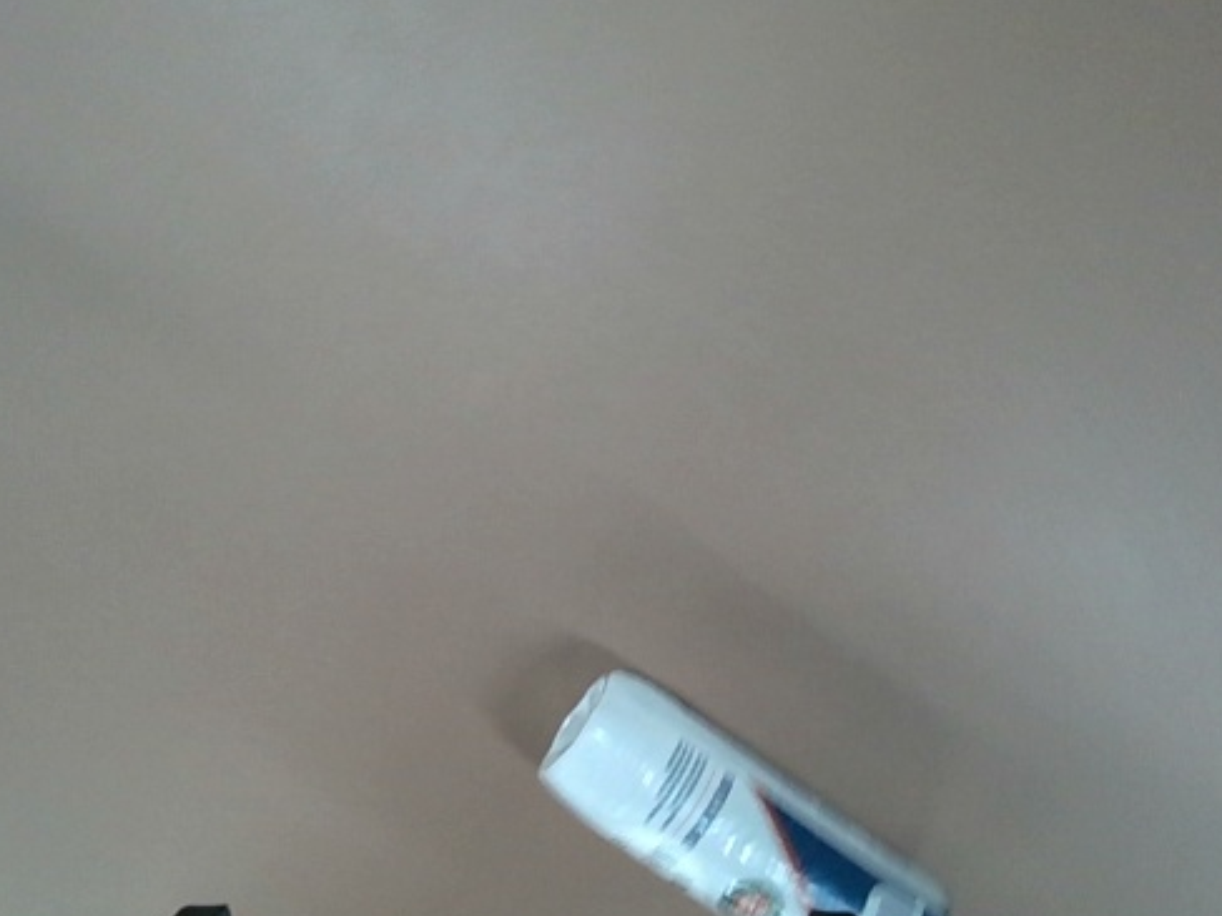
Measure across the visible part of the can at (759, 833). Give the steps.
True size ≈ 7.6 cm
Endpoints: (709, 907), (795, 783)
Apparent size = √((795 - 709)² + (907 - 783)²) = 151 px
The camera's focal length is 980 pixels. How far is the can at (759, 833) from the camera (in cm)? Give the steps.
Depth = focal length × true size / apparent size = 980 × 7.6 / 151 = 49.3 cm
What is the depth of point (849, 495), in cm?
48.6
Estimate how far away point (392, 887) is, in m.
0.560
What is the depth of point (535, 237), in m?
0.466
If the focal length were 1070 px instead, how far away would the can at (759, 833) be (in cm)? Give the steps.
Depth = focal length × true size / apparent size = 1070 × 7.6 / 151 = 53.9 cm
